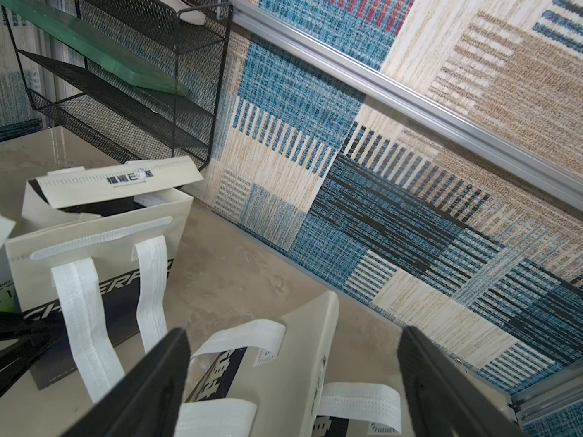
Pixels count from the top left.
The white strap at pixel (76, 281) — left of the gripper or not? yep
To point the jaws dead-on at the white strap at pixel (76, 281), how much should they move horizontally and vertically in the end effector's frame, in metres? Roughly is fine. left: 0.18 metres, down: 0.08 metres
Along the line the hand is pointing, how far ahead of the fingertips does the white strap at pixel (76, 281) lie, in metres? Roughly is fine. 0.11 metres
